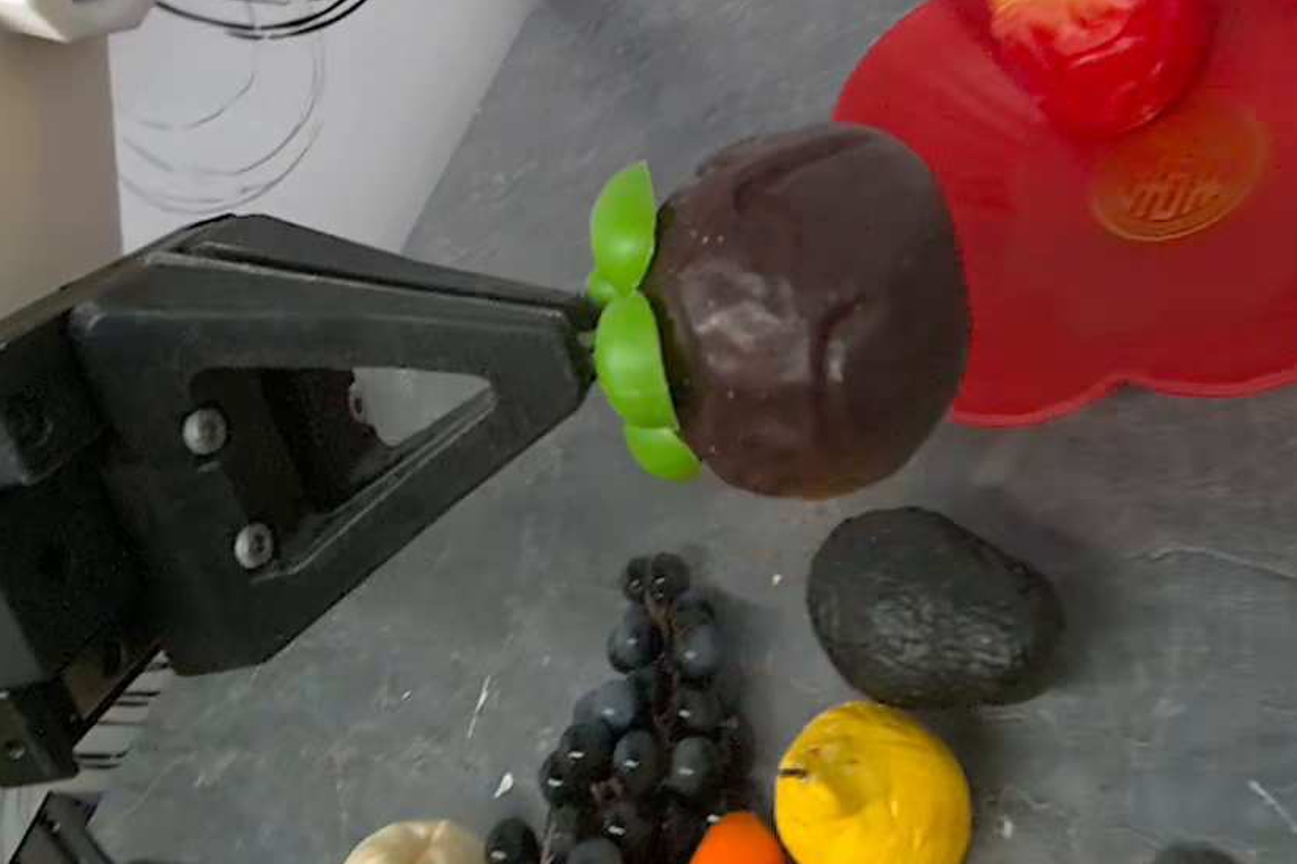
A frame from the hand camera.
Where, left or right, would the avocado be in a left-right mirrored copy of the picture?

Left.

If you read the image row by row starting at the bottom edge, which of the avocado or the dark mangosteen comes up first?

The avocado.

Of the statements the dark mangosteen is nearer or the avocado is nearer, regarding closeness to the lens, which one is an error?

The avocado is nearer.

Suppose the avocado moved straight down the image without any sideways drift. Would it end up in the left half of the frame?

No.

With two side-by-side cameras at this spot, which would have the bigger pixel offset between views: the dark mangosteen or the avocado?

The dark mangosteen.

